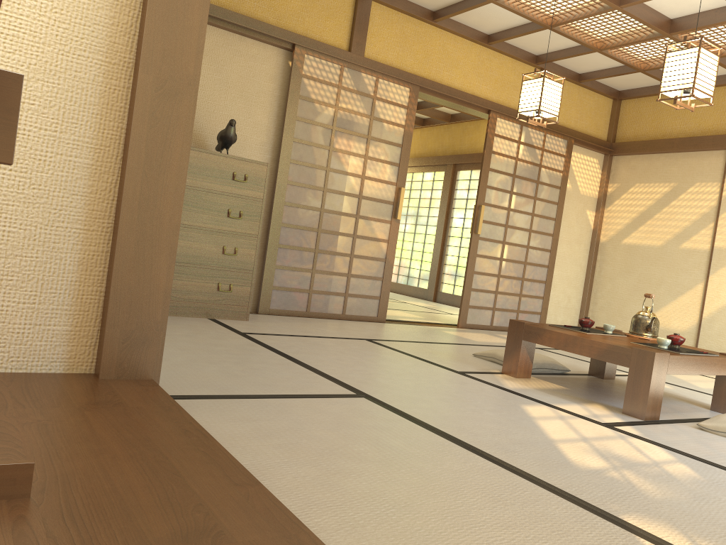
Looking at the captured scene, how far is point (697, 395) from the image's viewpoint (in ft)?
13.9

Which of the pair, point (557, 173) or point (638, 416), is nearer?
point (638, 416)

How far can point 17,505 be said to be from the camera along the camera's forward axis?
42.3 inches

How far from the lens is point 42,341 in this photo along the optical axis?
1.94 metres

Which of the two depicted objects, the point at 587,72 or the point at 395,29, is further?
the point at 587,72

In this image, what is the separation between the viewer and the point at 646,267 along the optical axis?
716 centimetres

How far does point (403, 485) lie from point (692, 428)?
2.06m

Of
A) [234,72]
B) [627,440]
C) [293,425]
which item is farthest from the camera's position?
[234,72]

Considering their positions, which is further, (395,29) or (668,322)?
(668,322)

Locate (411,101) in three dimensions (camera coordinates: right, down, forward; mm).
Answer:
(456, -1606, 5897)

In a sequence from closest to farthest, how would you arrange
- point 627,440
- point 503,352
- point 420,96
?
1. point 627,440
2. point 503,352
3. point 420,96

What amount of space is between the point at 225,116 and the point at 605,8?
3.26 meters

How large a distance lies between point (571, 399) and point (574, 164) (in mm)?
4590

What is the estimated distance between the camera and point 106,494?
1.17 meters

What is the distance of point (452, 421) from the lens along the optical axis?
2.59 meters

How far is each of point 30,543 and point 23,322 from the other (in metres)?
1.11

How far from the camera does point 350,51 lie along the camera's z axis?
219 inches

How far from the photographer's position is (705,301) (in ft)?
21.4

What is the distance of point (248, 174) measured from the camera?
4603 millimetres

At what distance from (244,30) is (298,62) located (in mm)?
500

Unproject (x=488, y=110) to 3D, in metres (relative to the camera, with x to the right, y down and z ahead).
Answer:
(1.29, -1.67, 6.47)

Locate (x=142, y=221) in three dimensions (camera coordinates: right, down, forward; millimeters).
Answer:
(-698, -163, 1988)

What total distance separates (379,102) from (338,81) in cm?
46
